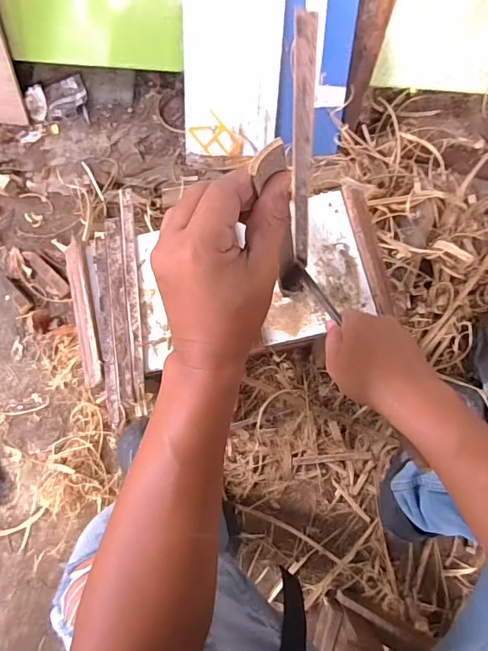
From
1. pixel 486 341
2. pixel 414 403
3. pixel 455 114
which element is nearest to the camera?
pixel 414 403

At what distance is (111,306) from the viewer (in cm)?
53.7

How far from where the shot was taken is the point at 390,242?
800 millimetres

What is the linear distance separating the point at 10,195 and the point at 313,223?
0.66 metres

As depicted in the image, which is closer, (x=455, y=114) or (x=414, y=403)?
(x=414, y=403)

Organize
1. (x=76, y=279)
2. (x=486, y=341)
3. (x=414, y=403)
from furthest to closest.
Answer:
(x=486, y=341)
(x=76, y=279)
(x=414, y=403)

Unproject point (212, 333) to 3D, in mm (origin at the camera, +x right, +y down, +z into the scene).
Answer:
(-19, 6, 266)

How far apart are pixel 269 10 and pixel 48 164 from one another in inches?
20.48

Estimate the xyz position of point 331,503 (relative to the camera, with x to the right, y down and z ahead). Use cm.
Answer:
(15.5, 31.8, 76.0)

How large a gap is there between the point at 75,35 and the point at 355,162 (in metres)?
0.61

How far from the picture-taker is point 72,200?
912 mm

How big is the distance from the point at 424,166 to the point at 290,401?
50.9cm

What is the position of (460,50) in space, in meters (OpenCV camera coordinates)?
(0.382, -0.481, 0.806)

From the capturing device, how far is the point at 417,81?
2.781 ft

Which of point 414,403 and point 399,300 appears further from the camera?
point 399,300

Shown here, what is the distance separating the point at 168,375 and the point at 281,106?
73.3 cm

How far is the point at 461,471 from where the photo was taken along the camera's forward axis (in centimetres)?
30.7

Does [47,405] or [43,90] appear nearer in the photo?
[47,405]

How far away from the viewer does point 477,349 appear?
2.419ft

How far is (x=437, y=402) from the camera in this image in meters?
0.33

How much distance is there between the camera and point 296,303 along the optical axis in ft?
1.74

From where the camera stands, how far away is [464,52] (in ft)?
2.65

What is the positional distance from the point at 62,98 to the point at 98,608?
1018 millimetres
